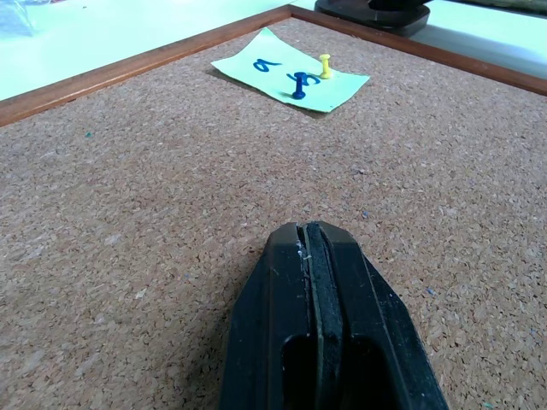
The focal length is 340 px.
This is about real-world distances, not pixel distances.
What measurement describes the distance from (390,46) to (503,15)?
207mm

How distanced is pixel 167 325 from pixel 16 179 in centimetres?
8.8

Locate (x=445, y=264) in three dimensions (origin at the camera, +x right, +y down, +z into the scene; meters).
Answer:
(0.057, 0.019, 0.110)

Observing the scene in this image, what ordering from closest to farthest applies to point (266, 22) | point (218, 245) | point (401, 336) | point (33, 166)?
point (401, 336) < point (218, 245) < point (33, 166) < point (266, 22)

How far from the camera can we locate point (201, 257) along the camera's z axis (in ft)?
0.35

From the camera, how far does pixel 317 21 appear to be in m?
0.26

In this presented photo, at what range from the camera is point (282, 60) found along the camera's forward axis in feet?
0.69

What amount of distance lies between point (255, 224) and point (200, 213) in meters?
0.02

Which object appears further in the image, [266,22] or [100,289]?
[266,22]

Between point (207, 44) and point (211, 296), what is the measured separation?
0.602ft

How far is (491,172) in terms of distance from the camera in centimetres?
14.5

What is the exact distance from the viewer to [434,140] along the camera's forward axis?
0.16 meters

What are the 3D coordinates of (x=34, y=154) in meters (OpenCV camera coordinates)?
(-0.098, -0.022, 0.137)

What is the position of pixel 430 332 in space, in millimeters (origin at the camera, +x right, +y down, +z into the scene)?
(44, 35, 93)

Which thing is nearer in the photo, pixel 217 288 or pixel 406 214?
pixel 217 288

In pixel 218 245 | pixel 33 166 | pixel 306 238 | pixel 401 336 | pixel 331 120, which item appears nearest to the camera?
pixel 401 336

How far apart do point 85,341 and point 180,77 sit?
150 mm

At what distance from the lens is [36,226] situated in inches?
4.39

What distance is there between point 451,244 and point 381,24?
22.5 centimetres

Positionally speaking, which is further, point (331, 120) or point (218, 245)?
point (331, 120)

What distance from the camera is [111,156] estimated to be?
139mm

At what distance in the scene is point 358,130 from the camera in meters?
0.16

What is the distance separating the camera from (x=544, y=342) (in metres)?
0.09
